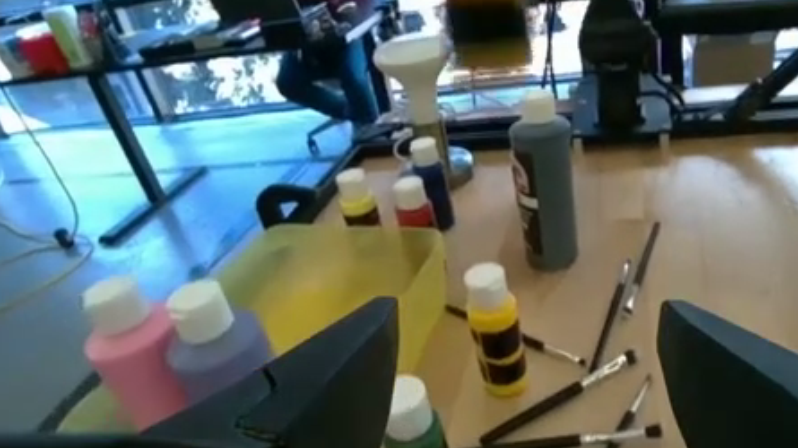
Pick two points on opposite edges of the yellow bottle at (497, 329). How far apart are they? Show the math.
Real size ~ 3.1 cm
Edges: (472, 334), (518, 326)
Size in pixels = sqrt((518 - 472)**2 + (334 - 326)**2) = 47 px
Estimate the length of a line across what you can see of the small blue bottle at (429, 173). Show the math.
Real size ~ 10.4 cm
Edges: (419, 139), (446, 230)
Size in pixels = sqrt((446 - 419)**2 + (230 - 139)**2) = 95 px
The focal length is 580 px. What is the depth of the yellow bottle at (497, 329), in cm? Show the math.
Depth = focal length * real size / size in pixels = 580 * 3.1 / 47 = 38.3 cm
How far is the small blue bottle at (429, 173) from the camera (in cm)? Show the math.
Depth = focal length * real size / size in pixels = 580 * 10.4 / 95 = 63.5 cm
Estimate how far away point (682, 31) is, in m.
1.053
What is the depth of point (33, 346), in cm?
203.0
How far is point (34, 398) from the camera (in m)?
1.792
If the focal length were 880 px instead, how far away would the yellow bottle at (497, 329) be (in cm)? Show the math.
Depth = focal length * real size / size in pixels = 880 * 3.1 / 47 = 58.0 cm
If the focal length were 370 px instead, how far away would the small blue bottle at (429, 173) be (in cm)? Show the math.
Depth = focal length * real size / size in pixels = 370 * 10.4 / 95 = 40.5 cm
